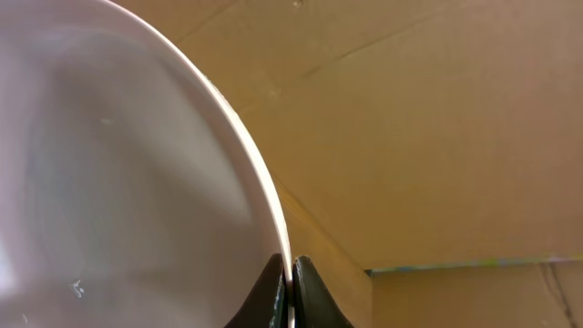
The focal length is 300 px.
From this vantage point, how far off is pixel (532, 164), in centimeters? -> 51.5
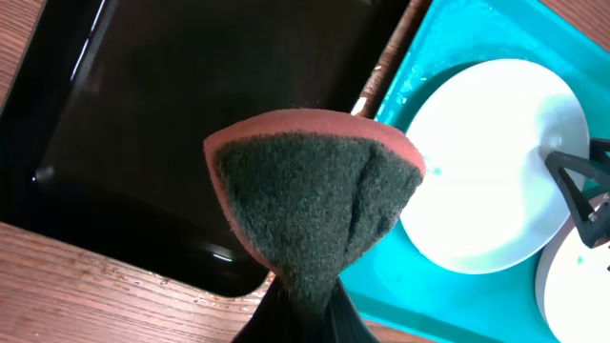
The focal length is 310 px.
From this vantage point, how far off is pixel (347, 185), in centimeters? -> 6.8
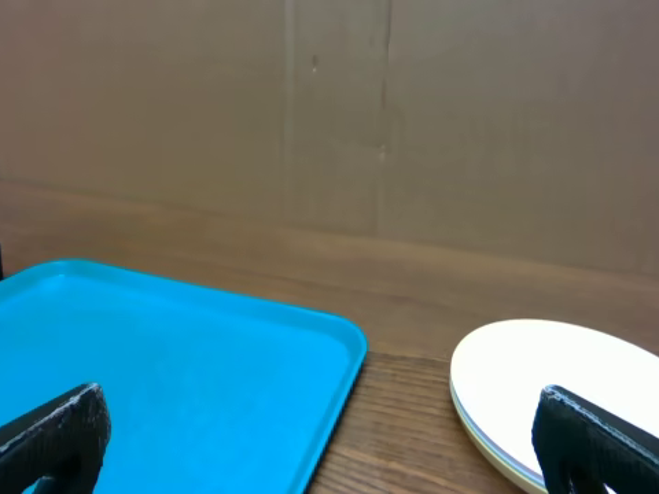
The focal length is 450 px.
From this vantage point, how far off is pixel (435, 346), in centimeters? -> 42.3
